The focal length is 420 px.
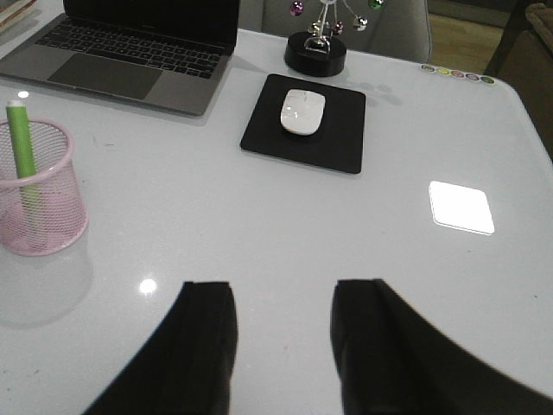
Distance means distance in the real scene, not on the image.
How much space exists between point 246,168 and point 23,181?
25.6 cm

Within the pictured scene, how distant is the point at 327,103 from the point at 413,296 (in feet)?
1.122

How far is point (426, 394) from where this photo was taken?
72mm

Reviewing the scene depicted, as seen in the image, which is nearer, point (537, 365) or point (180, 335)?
point (180, 335)

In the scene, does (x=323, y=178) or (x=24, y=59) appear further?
(x=24, y=59)

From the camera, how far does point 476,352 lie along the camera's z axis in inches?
15.73

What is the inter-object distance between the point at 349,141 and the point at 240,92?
0.609ft

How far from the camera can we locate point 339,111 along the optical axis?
0.651 metres

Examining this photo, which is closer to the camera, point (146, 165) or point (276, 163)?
point (146, 165)

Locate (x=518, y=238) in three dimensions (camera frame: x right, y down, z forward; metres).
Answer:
(0.292, 0.049, 0.512)

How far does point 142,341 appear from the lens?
366 millimetres

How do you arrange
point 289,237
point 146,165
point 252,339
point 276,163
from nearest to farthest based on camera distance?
point 252,339
point 289,237
point 146,165
point 276,163

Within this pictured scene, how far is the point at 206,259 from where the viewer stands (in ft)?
1.413

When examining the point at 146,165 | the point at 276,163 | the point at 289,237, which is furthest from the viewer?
the point at 276,163

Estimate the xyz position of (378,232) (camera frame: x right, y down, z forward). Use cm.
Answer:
(12.0, 4.0, 48.8)

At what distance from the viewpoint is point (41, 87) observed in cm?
59.4

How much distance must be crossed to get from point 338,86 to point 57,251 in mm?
491

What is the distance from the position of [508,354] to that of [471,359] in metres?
0.392

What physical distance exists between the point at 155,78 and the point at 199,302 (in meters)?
0.593

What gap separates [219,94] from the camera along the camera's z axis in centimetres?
64.2

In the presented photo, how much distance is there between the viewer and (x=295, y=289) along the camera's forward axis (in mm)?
421

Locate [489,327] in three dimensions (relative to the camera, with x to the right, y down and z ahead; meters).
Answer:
(0.211, 0.127, 0.420)

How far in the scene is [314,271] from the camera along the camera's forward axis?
438 mm
